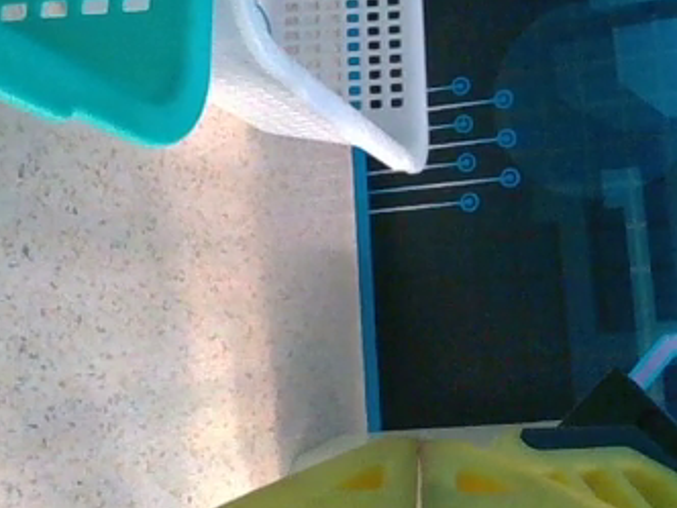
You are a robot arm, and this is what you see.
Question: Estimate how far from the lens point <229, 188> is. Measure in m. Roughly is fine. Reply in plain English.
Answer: Relative to the camera, point <229, 188> sits at a depth of 0.49 m.

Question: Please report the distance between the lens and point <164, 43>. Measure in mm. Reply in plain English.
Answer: From the viewpoint of this photo, point <164, 43> is 246 mm away.

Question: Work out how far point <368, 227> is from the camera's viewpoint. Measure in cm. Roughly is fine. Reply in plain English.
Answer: The camera is separated from point <368, 227> by 75 cm.

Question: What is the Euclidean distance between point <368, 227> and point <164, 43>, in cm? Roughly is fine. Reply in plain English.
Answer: The real-world distance between point <368, 227> and point <164, 43> is approximately 51 cm.

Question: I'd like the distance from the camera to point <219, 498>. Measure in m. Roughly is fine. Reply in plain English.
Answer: Relative to the camera, point <219, 498> sits at a depth of 0.45 m.

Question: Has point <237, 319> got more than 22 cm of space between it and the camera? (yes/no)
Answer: Yes.

